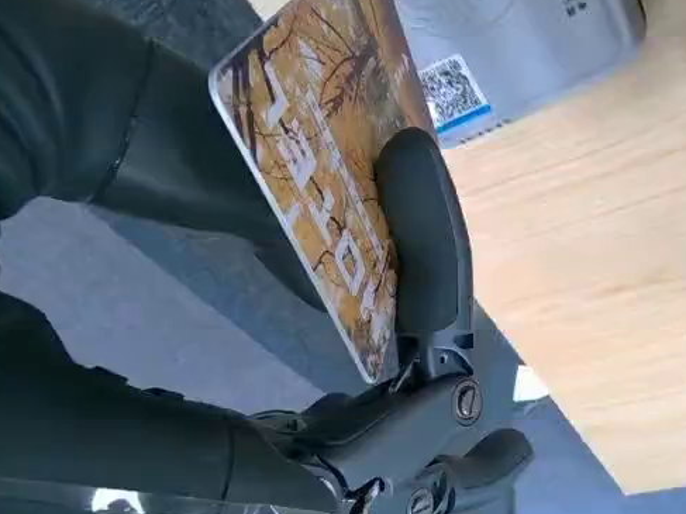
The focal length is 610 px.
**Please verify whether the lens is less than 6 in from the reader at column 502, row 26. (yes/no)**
no

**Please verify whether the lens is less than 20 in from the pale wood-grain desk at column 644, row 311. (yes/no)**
yes

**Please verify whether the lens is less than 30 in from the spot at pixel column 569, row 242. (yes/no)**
yes

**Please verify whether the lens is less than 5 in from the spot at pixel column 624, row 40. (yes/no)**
no

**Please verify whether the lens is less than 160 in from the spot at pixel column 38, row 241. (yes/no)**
yes

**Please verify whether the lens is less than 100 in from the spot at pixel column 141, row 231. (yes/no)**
yes

